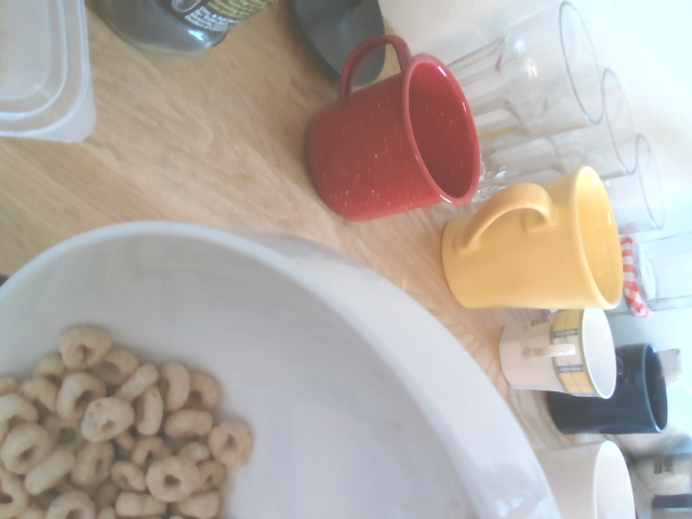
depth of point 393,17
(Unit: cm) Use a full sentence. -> From the viewpoint of this photo, point 393,17 is 50.7 cm away.
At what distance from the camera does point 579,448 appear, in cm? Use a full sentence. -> The distance between the lens and point 579,448 is 48.8 cm.
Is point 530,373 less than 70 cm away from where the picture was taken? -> yep
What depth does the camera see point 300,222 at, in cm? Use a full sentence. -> The depth of point 300,222 is 37.9 cm.
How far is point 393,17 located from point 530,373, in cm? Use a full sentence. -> Point 393,17 and point 530,373 sit about 30.6 cm from each other.
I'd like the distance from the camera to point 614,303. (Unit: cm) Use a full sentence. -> Point 614,303 is at a depth of 46.6 cm.
